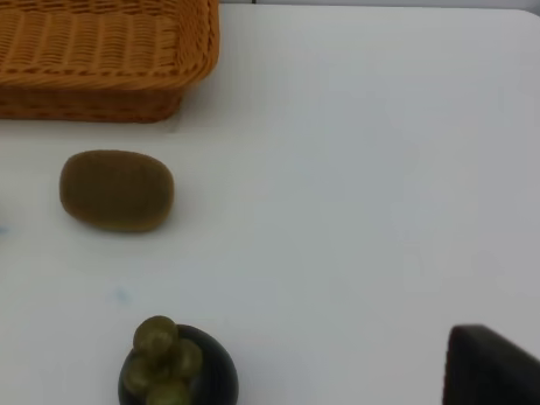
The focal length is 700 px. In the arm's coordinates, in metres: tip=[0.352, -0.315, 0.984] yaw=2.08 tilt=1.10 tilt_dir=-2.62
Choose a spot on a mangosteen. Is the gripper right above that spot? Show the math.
Mangosteen: pixel (177, 384)
Going straight down, the gripper lands: below the picture
Error right in the picture: about -0.009 m
Error up in the picture: about 0.098 m
Picture right, in the arm's axes = (cos(yaw), sin(yaw)) = (cos(2.08), sin(2.08)) = (-0.487, 0.873)
Picture up, in the arm's axes = (-sin(yaw), cos(yaw)) = (-0.873, -0.487)
Move = error right * picture right + error up * picture up = -0.009 * (-0.487, 0.873) + 0.098 * (-0.873, -0.487) = (-0.081, -0.056) m
Goal = tip + move = (0.352, -0.315) + (-0.081, -0.056) = (0.271, -0.371) m
Length of the move = sqrt((-0.081)^2 + (-0.056)^2) = 0.098 m
Lined up (within 0.02 m)? 0.098 >= 0.02, so no
